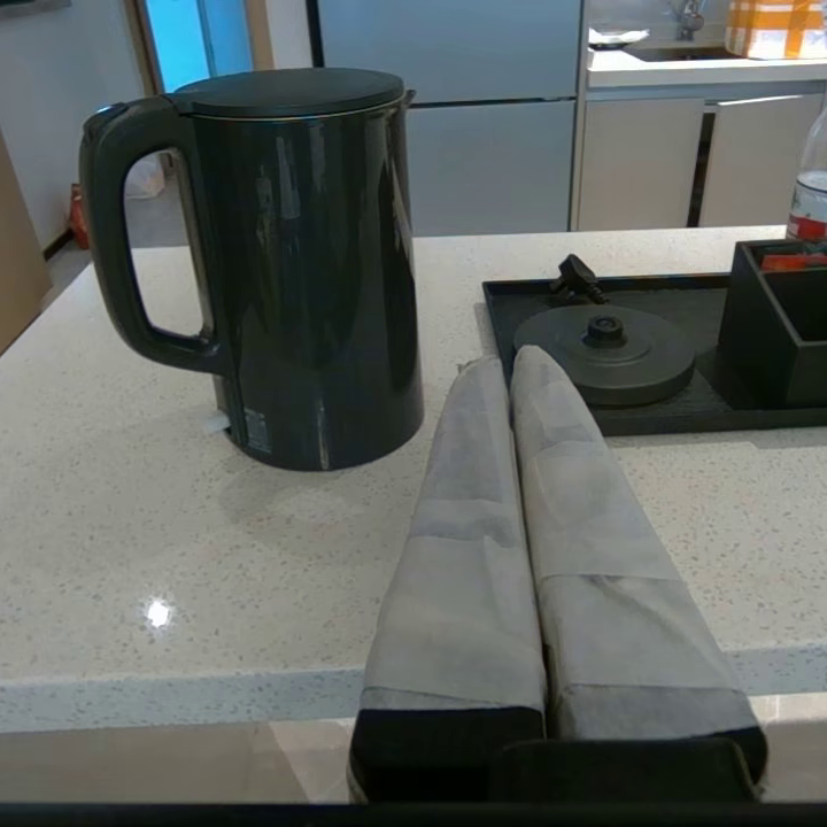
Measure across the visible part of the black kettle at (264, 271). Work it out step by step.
Actual size ~ 18.1 cm
Opposite edges: (98, 278), (412, 265)
Size in the image = sqrt((412 - 98)**2 + (278 - 265)**2) = 314 px
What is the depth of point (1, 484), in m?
0.500
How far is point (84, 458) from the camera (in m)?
0.521
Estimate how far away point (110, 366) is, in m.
0.630
